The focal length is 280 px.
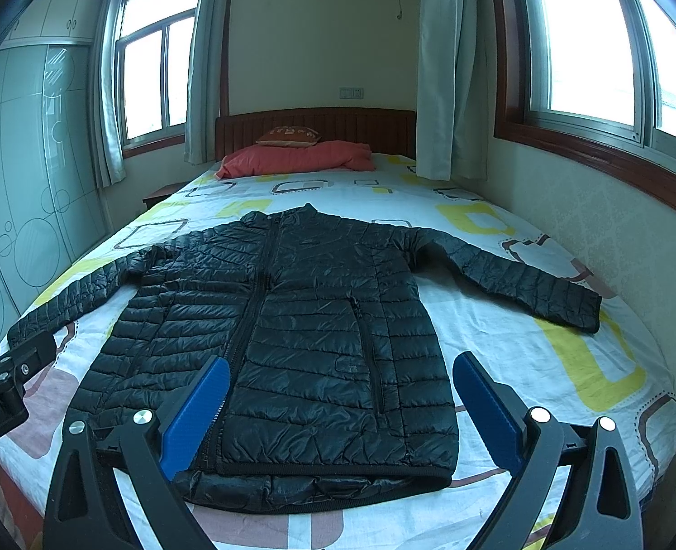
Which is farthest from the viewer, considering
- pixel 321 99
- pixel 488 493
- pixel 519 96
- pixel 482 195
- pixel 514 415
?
pixel 321 99

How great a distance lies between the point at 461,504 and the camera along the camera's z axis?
17.7 centimetres

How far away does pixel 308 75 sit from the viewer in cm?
169.9

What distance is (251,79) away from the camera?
168.5cm

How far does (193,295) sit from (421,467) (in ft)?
1.42

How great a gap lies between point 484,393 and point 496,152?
3.701 ft

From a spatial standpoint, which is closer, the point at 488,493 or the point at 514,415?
the point at 514,415

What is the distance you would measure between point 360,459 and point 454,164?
1164 millimetres

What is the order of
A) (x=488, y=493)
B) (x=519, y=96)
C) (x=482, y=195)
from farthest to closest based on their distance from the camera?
(x=482, y=195), (x=519, y=96), (x=488, y=493)

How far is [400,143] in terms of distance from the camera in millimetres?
1873

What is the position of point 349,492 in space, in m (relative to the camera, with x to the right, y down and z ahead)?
(0.009, 0.192, 0.192)

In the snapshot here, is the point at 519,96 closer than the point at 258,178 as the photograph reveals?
Yes

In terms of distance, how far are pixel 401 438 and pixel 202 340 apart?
0.29m

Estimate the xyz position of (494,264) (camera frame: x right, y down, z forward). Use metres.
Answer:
(0.326, -0.023, 0.519)

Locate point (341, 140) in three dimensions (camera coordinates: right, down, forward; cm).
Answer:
(2.6, -97.6, 185.9)

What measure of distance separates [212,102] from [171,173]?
692 mm

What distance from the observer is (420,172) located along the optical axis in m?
1.03

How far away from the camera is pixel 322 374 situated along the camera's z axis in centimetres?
31.5

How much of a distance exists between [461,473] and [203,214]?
1.01 meters

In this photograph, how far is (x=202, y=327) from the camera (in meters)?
0.38

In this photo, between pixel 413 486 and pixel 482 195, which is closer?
pixel 413 486

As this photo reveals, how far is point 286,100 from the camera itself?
178.7 centimetres

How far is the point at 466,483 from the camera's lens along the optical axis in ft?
0.64
